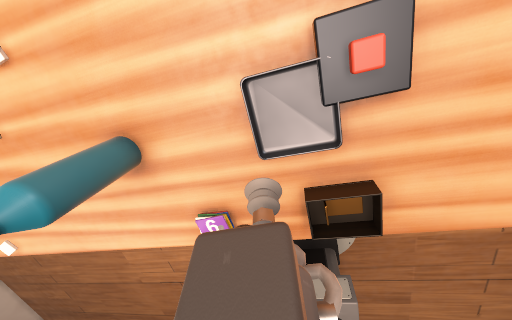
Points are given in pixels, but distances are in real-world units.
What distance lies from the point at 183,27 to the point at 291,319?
1.059 ft

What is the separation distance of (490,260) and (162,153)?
1.867 metres

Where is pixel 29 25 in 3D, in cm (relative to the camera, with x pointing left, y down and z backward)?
(33.2, -19.7, -29.8)

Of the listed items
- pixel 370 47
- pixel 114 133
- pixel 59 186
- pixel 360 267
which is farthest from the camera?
pixel 360 267

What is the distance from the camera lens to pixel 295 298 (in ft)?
0.154

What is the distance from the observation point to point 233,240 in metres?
0.062

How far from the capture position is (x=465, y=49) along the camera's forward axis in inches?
9.12

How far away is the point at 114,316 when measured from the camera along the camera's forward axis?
89.85 inches

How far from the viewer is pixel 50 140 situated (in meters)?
0.385

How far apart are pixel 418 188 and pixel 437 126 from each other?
9.7 cm

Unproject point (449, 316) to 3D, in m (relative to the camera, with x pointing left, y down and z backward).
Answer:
(-1.382, 1.118, -1.454)

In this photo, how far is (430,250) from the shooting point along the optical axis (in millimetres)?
1240

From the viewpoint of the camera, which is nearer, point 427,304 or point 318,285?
point 318,285

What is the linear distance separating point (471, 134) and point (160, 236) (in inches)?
22.32

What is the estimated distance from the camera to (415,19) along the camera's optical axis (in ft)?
0.746

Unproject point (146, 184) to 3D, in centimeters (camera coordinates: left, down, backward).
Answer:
(21.2, 4.7, -39.4)

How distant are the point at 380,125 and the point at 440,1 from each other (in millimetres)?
140

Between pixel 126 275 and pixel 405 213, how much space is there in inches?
92.12

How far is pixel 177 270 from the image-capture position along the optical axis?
5.678ft

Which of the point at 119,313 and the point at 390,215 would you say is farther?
the point at 119,313

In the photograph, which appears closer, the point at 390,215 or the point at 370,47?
the point at 370,47

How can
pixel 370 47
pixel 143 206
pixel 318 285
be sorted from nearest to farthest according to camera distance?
pixel 370 47 → pixel 143 206 → pixel 318 285

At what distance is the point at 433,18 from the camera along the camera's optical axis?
8.84 inches
